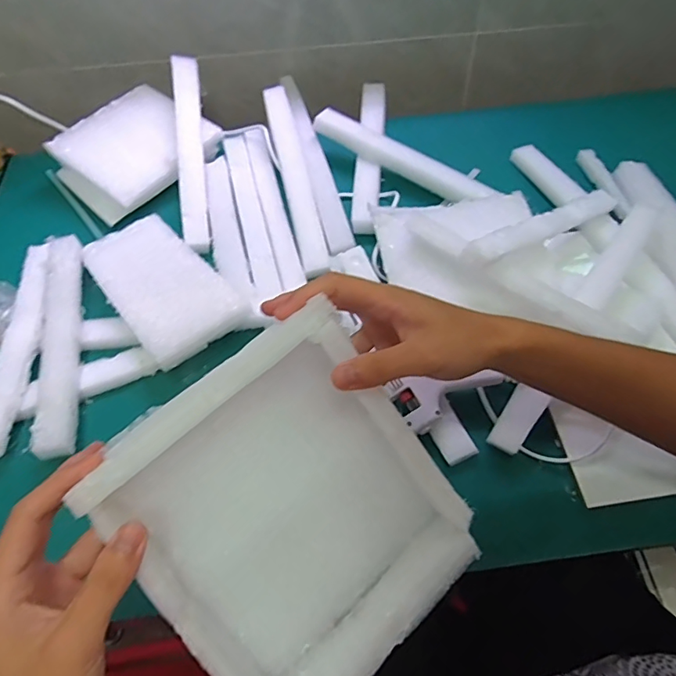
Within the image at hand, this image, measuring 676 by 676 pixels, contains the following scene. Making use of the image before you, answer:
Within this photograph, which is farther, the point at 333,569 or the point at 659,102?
the point at 659,102

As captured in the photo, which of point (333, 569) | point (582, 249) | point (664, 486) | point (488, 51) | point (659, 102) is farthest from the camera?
point (488, 51)

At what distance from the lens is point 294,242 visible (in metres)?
0.594

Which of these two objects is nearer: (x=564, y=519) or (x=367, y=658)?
(x=367, y=658)

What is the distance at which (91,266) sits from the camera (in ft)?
1.871

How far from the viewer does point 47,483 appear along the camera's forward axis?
27.8 centimetres

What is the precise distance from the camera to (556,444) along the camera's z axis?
46.6 cm

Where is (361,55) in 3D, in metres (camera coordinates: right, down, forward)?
(0.039, -0.478, 0.819)

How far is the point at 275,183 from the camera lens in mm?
648

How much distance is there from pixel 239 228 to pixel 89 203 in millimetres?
209

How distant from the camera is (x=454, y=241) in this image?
0.496 meters

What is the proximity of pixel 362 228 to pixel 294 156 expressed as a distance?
153 mm

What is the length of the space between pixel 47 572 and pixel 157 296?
0.992 feet

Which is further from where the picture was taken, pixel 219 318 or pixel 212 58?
pixel 212 58

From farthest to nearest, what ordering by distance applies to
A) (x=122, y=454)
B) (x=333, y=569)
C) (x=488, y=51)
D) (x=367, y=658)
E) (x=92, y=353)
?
1. (x=488, y=51)
2. (x=92, y=353)
3. (x=333, y=569)
4. (x=367, y=658)
5. (x=122, y=454)

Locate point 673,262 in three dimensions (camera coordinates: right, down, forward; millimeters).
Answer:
(364, -83, 536)

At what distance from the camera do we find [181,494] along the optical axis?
31.4 cm

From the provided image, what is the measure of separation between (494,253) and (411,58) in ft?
1.705

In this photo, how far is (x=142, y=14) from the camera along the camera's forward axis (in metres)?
0.708

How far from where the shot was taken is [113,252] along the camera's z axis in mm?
583

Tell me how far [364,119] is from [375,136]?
90mm

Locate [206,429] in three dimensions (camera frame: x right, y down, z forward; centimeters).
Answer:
(-8.0, 5.5, 31.5)

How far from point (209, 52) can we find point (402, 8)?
31.1cm
